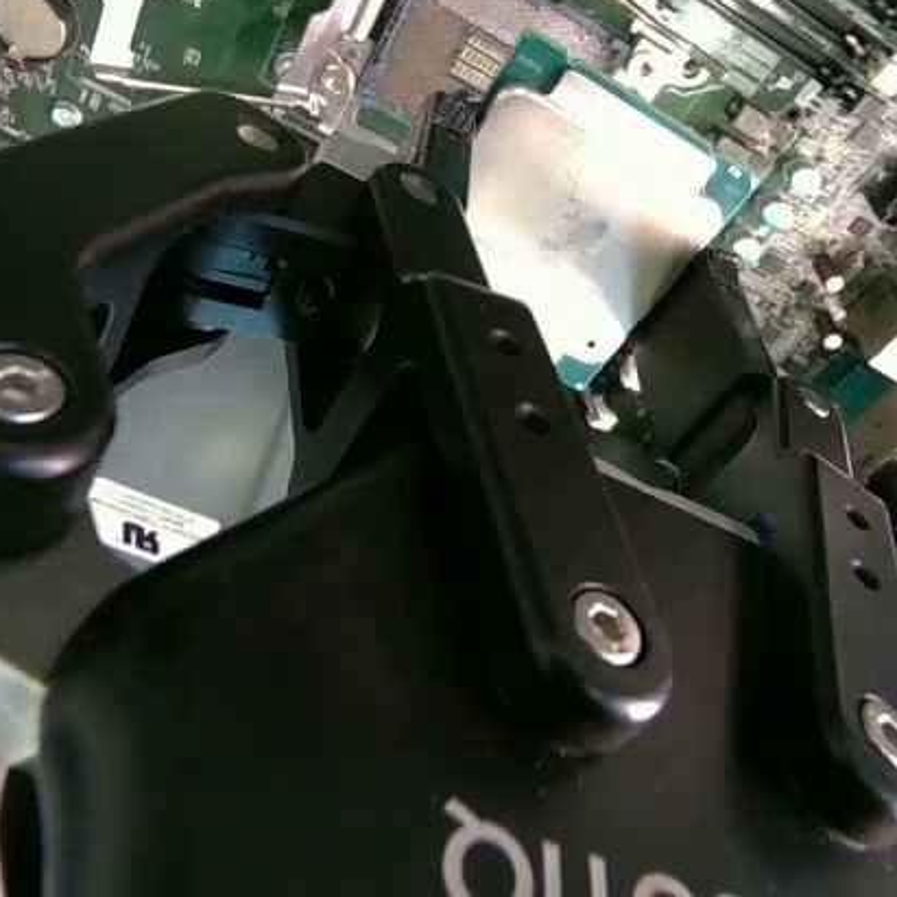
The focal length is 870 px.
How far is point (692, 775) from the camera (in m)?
0.07
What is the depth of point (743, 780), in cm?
7.2
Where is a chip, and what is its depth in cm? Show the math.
Location: (590, 212)
Edges: (472, 150), (666, 284)
Size in the image = sqrt((666 - 472)^2 + (284 - 150)^2) = 236 px
Real size ≈ 4.2 cm
Distance = focal length * real size / size in the image = 870 * 4.2 / 236 = 15.5 cm
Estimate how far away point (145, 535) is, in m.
0.19
